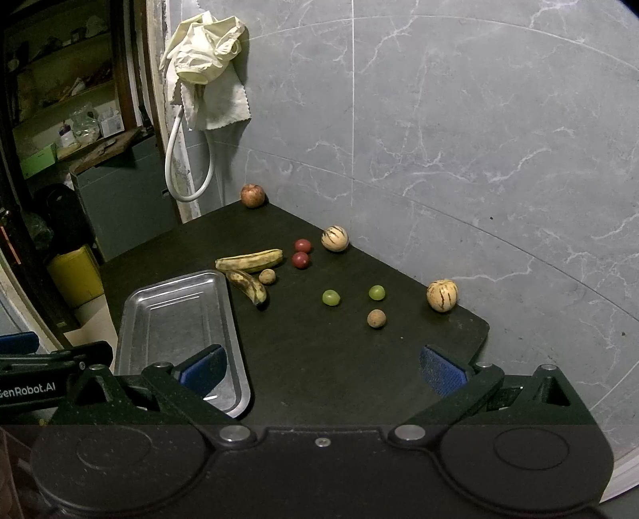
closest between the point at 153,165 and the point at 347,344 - The point at 347,344
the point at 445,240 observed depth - 45.8 cm
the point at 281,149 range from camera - 65.2 cm
